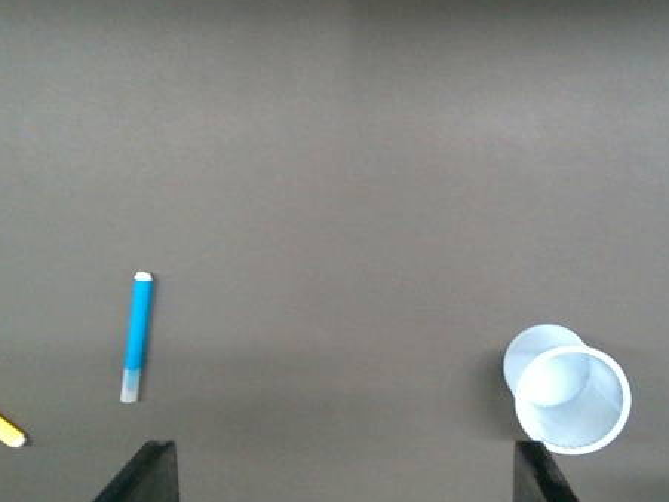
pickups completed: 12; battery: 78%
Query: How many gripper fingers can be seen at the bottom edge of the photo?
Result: Two
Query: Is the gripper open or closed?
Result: The gripper is open.
Query: Determine the distance from the blue marker located at <138, 334> to the spot located at <567, 395>.
Result: 421 mm
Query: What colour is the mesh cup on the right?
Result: White
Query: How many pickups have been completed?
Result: 12 pickups
